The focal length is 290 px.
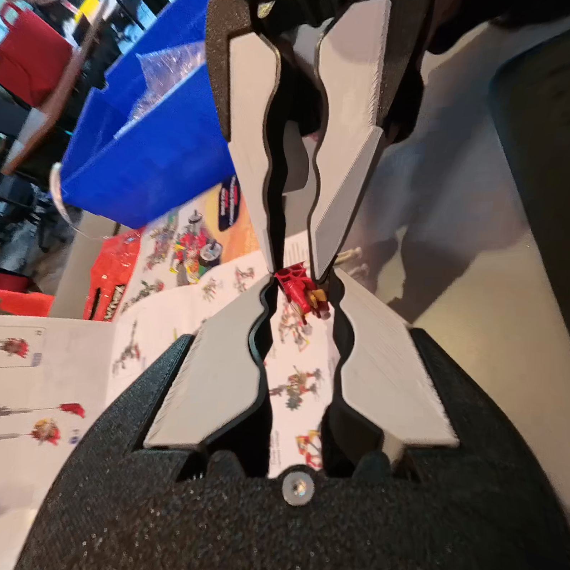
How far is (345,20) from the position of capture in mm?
112

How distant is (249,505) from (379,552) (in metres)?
0.02

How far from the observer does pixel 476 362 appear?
0.15 m

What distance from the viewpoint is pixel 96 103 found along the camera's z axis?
47.2 centimetres

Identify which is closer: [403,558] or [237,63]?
[403,558]

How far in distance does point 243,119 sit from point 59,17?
11.059 feet

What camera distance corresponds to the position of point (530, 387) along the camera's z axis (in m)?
0.13

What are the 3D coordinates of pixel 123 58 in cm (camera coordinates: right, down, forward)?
(-21.6, -30.5, 43.7)

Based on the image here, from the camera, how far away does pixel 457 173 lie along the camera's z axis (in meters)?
0.20

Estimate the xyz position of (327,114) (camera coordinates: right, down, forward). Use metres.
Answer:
(0.018, -0.067, 0.119)

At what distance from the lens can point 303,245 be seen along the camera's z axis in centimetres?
23.3

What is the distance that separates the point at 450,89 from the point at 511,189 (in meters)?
0.11

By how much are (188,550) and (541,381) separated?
0.537 ft

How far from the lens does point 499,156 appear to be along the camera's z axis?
182mm

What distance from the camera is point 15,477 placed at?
273 millimetres

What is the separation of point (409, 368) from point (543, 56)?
0.732 feet

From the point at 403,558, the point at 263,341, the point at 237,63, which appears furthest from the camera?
the point at 237,63

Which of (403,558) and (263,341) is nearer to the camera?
(403,558)

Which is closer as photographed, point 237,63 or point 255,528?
point 255,528

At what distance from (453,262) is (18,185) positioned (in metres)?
4.27

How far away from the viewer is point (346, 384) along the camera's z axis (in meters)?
0.07

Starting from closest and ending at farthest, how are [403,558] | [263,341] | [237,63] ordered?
[403,558]
[263,341]
[237,63]

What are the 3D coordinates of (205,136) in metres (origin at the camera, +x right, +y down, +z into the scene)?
(-0.077, -0.146, 0.309)
